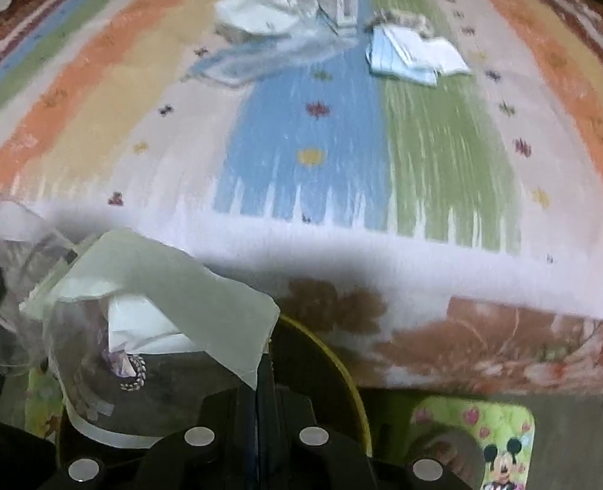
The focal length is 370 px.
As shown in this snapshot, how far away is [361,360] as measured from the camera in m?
0.346

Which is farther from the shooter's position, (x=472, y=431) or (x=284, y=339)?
(x=472, y=431)

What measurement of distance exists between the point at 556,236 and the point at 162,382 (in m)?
0.289

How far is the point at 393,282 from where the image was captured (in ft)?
0.816

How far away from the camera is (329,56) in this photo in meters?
0.354

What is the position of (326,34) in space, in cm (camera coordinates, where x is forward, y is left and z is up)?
(38.7, -3.8, 25.1)

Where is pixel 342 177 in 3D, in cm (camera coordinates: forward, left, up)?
(26.0, -3.0, 4.8)

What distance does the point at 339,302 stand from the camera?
26.6 cm

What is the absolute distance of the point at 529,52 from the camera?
38.3cm

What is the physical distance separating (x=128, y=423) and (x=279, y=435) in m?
0.069

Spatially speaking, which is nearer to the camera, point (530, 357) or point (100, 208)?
point (100, 208)

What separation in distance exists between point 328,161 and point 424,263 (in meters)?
0.101

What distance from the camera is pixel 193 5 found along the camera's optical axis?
479 mm

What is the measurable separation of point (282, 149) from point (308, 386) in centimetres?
17.8

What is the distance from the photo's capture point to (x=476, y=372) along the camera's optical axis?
34.4 centimetres

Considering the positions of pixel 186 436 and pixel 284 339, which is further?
pixel 284 339

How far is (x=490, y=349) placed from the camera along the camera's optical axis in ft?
0.950

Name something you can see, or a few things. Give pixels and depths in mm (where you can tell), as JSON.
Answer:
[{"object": "pale green paper sheet", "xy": [184, 286]}, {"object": "dark yellow-rimmed bin", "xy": [333, 371], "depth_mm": 247}]
